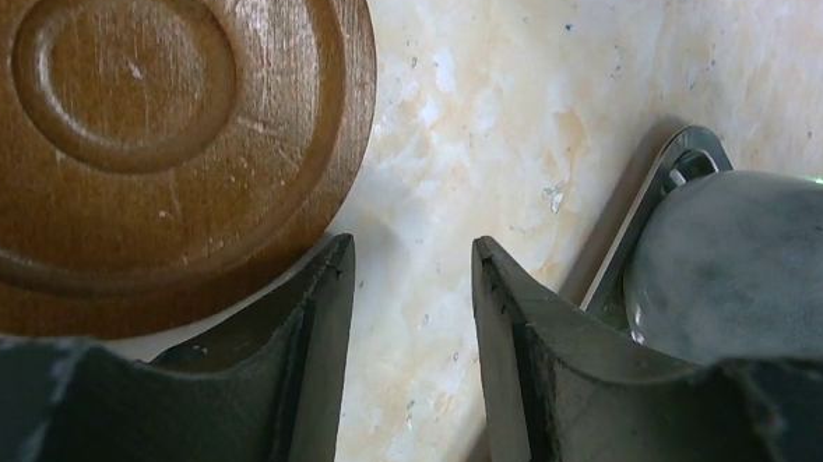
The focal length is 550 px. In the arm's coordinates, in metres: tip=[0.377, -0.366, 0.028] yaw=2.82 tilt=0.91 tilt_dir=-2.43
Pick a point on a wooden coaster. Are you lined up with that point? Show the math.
Wooden coaster: pixel (165, 43)
Spot straight below the gripper: (386, 240)
Gap right in the image: about -0.060 m
Gap up in the image: about 0.053 m
Image right, in the arm's axes = (cos(yaw), sin(yaw)) = (cos(2.82), sin(2.82)) = (-0.949, 0.316)
Image up, in the arm's axes = (-sin(yaw), cos(yaw)) = (-0.316, -0.949)
Move = gap right * image right + gap up * image up = -0.060 * (-0.949, 0.316) + 0.053 * (-0.316, -0.949) = (0.040, -0.069) m
Goal = tip + move = (0.377, -0.366) + (0.040, -0.069) = (0.417, -0.435) m
Length of the move = sqrt(0.040^2 + (-0.069)^2) = 0.080 m
Lined up (within 0.02 m)? 0.080 >= 0.02, so no
